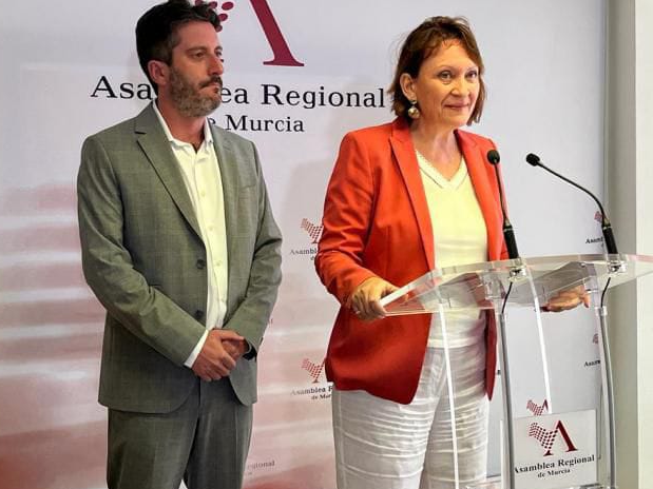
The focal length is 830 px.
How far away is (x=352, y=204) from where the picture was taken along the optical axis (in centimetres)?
203

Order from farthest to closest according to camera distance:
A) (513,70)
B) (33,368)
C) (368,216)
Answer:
(513,70), (33,368), (368,216)

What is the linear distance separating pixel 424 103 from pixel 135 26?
1111 mm

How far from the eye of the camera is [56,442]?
8.77 feet

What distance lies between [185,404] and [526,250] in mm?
1750

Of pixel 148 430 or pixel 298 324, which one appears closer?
pixel 148 430

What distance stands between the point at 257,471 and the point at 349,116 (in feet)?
4.34

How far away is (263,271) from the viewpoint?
2294 millimetres

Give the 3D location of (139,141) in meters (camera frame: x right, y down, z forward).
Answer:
(-0.49, -0.27, 2.21)

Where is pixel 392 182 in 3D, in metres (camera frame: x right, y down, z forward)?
(0.16, -0.15, 2.03)

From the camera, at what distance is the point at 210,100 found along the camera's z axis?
2326mm

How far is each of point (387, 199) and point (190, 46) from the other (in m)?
0.76

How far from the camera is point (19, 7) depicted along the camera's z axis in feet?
8.45

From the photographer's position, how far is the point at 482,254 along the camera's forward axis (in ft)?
6.60

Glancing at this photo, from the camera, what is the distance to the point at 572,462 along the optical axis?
60.1 inches

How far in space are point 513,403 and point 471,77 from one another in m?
0.93

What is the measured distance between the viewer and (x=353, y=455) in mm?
2017

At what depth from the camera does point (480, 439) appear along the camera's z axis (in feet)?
5.97

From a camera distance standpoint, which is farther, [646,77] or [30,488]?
[646,77]

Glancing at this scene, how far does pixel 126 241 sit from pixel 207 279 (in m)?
0.23

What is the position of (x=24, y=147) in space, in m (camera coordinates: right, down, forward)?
(-0.94, -0.30, 2.60)

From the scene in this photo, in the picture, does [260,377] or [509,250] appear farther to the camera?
[260,377]

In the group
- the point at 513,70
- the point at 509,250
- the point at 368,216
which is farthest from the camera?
the point at 513,70
